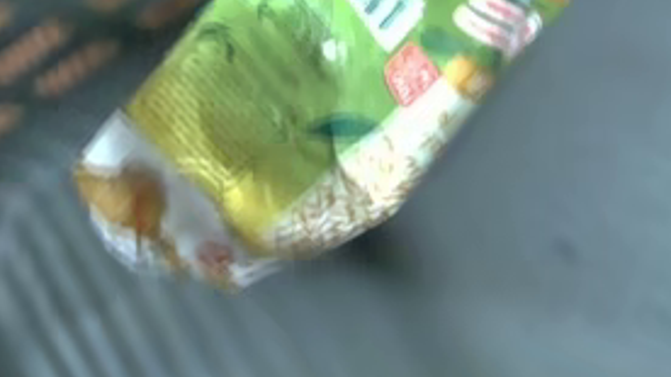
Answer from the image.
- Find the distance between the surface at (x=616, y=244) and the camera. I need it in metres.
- 0.222 metres
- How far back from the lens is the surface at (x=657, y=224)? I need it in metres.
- 0.219 metres
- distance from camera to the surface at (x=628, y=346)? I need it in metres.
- 0.224 metres
